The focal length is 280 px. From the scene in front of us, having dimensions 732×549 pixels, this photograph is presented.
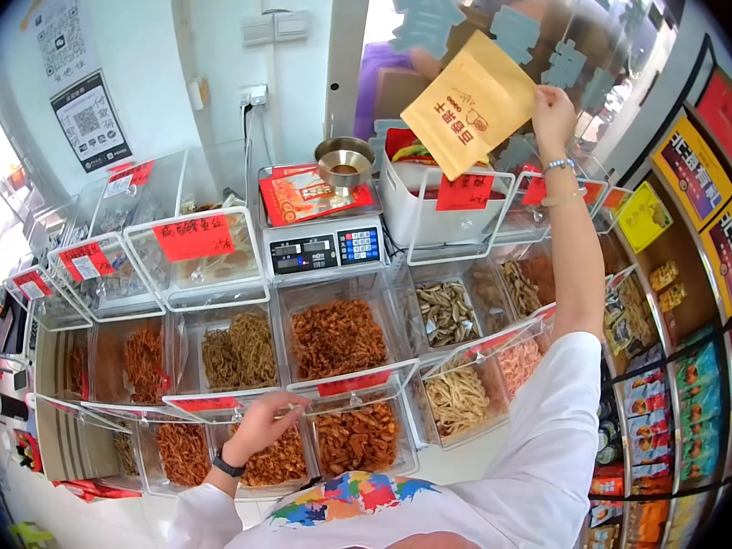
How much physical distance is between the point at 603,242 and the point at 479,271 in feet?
2.585

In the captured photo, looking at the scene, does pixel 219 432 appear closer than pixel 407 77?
Yes

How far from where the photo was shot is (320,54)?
0.607 m

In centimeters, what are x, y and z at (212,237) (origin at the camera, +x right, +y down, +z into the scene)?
(-29.8, -7.2, 48.9)

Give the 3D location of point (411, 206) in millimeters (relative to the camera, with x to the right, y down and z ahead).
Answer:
(111, -164, 669)

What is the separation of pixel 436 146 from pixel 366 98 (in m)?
0.760

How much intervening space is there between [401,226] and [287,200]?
12.49 inches

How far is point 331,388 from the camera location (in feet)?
1.874

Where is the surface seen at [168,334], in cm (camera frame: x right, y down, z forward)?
(-50.3, 15.7, 58.5)

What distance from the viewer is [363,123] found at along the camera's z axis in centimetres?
112.4

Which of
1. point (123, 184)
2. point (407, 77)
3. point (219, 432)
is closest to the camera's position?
point (123, 184)

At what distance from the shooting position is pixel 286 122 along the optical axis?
0.780 m

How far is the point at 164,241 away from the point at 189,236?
5.9cm

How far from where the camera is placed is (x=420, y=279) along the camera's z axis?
1.011 meters

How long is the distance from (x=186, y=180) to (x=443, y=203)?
0.734 metres

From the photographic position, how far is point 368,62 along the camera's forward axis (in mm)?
940

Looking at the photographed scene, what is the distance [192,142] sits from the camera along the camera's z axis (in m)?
0.596

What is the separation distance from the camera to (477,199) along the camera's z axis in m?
0.675

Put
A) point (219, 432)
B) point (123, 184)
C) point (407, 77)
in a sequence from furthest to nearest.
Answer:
point (407, 77)
point (219, 432)
point (123, 184)

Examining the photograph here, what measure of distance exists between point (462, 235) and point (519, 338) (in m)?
0.505

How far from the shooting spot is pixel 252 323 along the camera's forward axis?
791mm

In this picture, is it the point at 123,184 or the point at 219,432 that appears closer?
the point at 123,184
